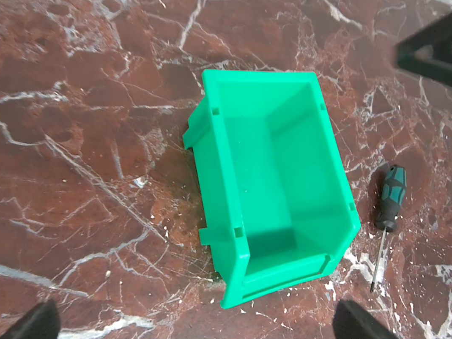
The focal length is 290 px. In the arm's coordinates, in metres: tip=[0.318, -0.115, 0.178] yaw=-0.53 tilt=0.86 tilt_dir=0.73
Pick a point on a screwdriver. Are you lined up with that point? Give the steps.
Screwdriver: at (393, 193)
Going straight down, the gripper lands at: (127, 288)
Gap right in the image: about 0.313 m
Gap up in the image: about 0.093 m
Image right, in the arm's axes = (cos(yaw), sin(yaw)) = (cos(-0.53), sin(-0.53)) = (0.863, -0.506)
Image up, in the arm's axes = (-sin(yaw), cos(yaw)) = (0.506, 0.863)
Move = gap right * image right + gap up * image up = 0.313 * (0.863, -0.506) + 0.093 * (0.506, 0.863) = (0.317, -0.078) m
Target = tip + move = (0.318, -0.115) + (0.317, -0.078) = (0.635, -0.193) m
Length of the move = sqrt(0.317^2 + (-0.078)^2) = 0.326 m
Lined up (within 0.02 m)? 0.326 >= 0.02, so no
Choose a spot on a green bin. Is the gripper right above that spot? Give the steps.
Green bin: at (283, 223)
Going straight down, the gripper lands at: (127, 288)
Gap right in the image: about 0.162 m
Gap up in the image: about 0.056 m
Image right, in the arm's axes = (cos(yaw), sin(yaw)) = (cos(-0.53), sin(-0.53)) = (0.863, -0.506)
Image up, in the arm's axes = (-sin(yaw), cos(yaw)) = (0.506, 0.863)
Move = gap right * image right + gap up * image up = 0.162 * (0.863, -0.506) + 0.056 * (0.506, 0.863) = (0.168, -0.034) m
Target = tip + move = (0.318, -0.115) + (0.168, -0.034) = (0.486, -0.149) m
Length of the move = sqrt(0.168^2 + (-0.034)^2) = 0.171 m
Lined up (within 0.02 m)? 0.171 >= 0.02, so no
